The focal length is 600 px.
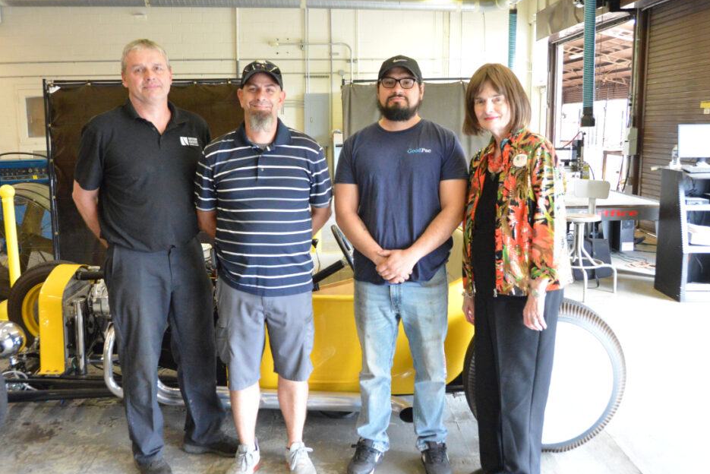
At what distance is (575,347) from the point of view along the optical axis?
2.50m

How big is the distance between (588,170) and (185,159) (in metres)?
6.45

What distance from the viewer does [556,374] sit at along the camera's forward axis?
8.23 ft

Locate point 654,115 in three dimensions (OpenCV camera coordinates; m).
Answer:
(4.28, -1.73, 8.47)

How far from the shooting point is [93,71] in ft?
33.6

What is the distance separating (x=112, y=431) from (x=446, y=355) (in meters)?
1.70

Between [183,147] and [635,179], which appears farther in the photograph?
[635,179]

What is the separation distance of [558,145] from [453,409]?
8.90 m

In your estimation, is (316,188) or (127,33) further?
(127,33)

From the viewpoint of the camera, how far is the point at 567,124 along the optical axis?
42.9 ft

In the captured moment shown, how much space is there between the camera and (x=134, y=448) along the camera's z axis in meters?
2.55

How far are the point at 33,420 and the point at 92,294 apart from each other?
0.73m

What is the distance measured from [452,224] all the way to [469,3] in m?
8.42

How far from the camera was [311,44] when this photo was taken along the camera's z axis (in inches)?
410

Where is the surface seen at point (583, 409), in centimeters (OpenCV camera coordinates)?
(98, 74, 254)

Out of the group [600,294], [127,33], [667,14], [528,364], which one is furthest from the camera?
[127,33]

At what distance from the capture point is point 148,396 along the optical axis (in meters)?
2.52

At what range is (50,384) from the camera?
10.2 ft

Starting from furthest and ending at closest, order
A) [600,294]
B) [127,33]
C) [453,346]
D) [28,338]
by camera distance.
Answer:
[127,33] → [600,294] → [28,338] → [453,346]

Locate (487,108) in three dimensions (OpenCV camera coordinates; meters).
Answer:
(0.47, -0.46, 2.14)

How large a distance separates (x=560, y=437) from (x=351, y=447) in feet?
3.07

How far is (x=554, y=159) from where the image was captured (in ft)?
6.74
